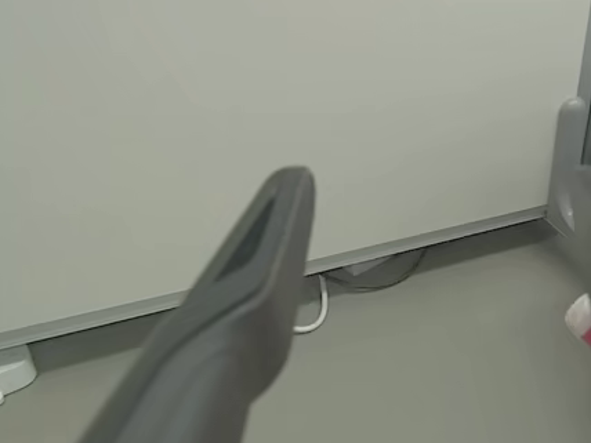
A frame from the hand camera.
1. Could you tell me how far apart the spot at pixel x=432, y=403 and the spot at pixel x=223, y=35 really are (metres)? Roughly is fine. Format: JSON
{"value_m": 0.44}
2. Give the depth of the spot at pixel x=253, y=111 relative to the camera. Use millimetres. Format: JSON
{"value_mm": 715}
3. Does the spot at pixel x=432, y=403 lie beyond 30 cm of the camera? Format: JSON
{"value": true}
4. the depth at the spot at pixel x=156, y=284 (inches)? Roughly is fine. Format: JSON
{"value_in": 32}
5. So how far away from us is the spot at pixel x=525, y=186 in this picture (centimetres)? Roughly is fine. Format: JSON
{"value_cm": 86}
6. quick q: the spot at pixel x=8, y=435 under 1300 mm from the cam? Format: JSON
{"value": true}
